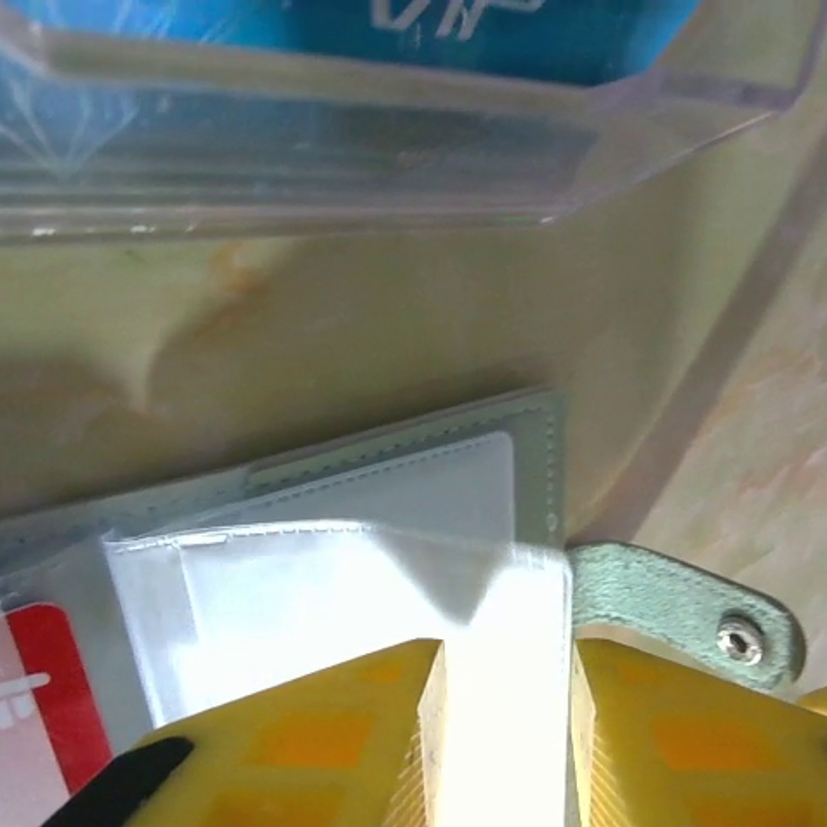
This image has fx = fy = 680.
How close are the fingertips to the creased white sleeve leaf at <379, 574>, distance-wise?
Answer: 30 millimeters.
